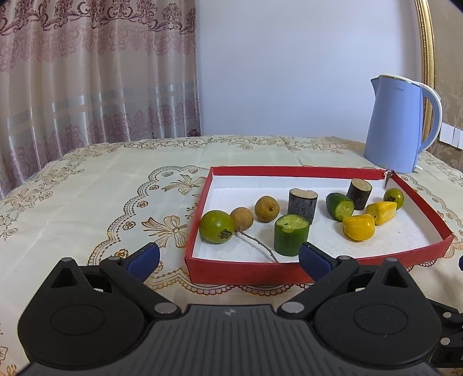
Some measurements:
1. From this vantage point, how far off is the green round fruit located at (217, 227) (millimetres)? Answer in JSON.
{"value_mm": 208}
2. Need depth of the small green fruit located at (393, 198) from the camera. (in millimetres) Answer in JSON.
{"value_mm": 249}
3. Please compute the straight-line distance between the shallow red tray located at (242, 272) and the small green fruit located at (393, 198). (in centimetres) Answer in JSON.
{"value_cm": 24.8}
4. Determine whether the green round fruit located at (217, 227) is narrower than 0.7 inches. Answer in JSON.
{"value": false}
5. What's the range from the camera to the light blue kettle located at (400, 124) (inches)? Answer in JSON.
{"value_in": 14.6}
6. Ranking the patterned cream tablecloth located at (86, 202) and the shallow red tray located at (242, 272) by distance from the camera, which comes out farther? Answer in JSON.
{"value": "patterned cream tablecloth"}
